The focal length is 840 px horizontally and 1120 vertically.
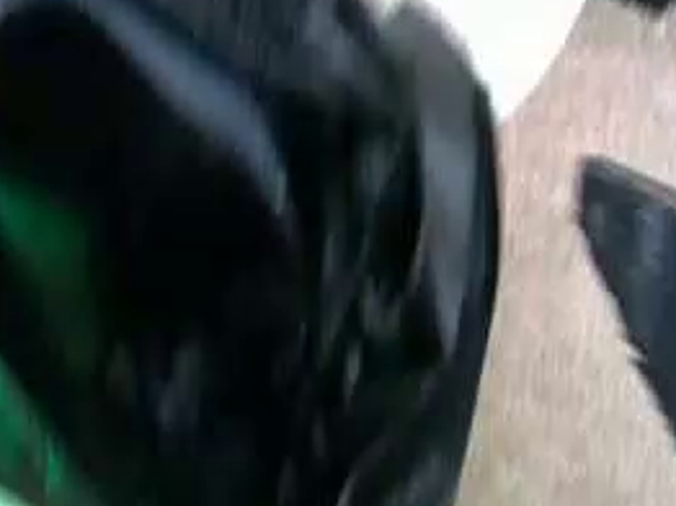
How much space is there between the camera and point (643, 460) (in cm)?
47.7

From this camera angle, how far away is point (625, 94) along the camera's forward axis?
2.000 ft

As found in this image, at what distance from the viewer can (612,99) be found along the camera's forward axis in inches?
23.77

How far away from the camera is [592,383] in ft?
1.622

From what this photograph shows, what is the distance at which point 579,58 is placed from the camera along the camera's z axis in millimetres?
619

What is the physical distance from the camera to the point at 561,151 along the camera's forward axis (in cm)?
57.2
